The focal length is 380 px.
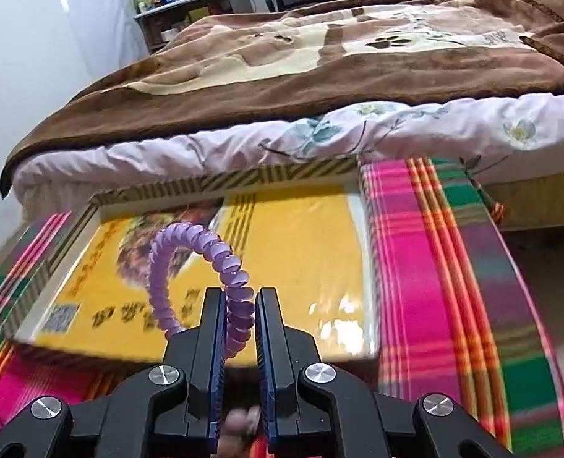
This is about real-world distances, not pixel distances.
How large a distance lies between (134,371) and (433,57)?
0.918m

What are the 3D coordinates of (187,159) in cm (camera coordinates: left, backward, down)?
(17.7, -69.6, -13.1)

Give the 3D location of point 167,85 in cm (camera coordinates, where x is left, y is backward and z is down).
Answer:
(30.2, -94.1, -38.6)

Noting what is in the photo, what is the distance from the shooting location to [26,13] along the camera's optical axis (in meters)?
1.322

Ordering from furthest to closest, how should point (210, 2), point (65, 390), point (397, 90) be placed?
point (210, 2), point (397, 90), point (65, 390)

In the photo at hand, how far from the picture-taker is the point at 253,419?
0.715ft

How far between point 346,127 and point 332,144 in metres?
0.041

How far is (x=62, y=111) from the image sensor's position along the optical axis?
0.846 metres

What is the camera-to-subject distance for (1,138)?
1.279 meters

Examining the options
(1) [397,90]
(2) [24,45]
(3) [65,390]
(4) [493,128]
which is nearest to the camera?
(3) [65,390]

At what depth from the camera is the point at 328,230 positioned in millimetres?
350

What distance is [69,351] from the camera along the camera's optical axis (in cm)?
24.8

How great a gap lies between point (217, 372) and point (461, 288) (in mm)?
241

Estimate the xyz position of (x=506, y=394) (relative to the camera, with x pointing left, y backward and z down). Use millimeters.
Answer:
(-144, -194, 105)

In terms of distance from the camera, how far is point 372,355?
8.23 inches

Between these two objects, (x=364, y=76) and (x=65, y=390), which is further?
(x=364, y=76)

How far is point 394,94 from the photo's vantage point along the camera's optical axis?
0.690 meters

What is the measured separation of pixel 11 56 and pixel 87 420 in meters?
1.884

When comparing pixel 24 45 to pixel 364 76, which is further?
pixel 24 45

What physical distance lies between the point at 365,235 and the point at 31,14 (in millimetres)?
1956

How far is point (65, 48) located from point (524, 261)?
219.6 cm

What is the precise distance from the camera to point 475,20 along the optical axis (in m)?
1.117
